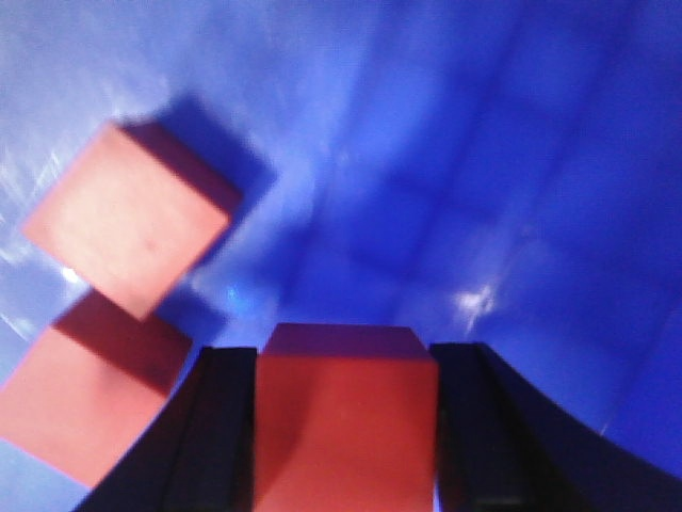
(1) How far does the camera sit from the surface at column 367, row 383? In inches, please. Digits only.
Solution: 3.7
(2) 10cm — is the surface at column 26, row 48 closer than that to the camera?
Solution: no
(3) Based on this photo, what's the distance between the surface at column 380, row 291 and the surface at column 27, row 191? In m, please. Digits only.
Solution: 0.116
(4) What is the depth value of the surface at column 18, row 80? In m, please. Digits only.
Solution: 0.156
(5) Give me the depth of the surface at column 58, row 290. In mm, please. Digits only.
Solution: 171
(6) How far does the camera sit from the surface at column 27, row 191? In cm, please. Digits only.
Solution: 16.3
